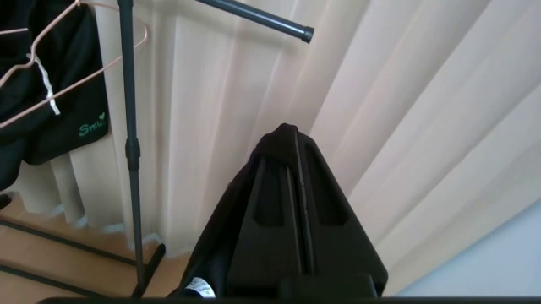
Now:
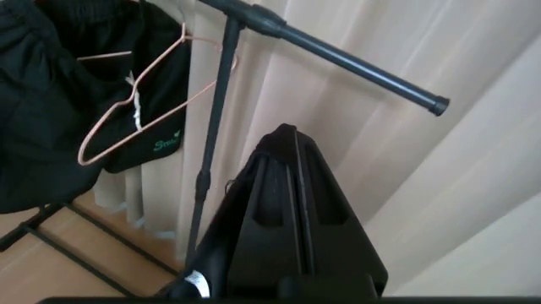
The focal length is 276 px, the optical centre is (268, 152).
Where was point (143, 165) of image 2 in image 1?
[72, 156]
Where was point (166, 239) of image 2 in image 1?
[116, 232]
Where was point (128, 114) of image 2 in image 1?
[41, 95]
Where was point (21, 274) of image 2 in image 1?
out of view
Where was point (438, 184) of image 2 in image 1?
[342, 118]
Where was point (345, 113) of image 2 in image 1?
[255, 67]
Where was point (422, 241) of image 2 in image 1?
[341, 173]
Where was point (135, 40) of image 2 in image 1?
[28, 16]
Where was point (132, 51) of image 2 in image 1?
[28, 28]
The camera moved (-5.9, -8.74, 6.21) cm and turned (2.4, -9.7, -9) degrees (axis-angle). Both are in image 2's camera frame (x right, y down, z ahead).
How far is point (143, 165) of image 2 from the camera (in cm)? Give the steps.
Same point in image 1: (72, 156)
Lens distortion: small
With the camera's turn undone = (72, 156) rotated by (-2.4, 9.7, 9) degrees = (136, 142)
Shift in y = 142 - 165 = -23 px
Pixels from centre = 142 - 152 = -10 px
Depth = (focal length × move down - pixels from centre × move ahead) / shift = (276 × (-8.74) - (-10) × 6.21) / (-23) = (-2412.24 - (-62.1)) / (-23) = -2350.14 / (-23) = 102.2 cm
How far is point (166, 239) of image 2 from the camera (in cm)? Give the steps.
Same point in image 1: (116, 232)
Lens distortion: small
With the camera's turn undone = (116, 232) rotated by (-2.4, 9.7, 9) degrees = (160, 218)
Shift in y = 218 - 239 = -21 px
Pixels from centre = 218 - 152 = 66 px
Depth = (focal length × move down - pixels from centre × move ahead) / shift = (276 × (-8.74) - 66 × 6.21) / (-21) = (-2412.24 - 409.86) / (-21) = -2822.1 / (-21) = 134.4 cm
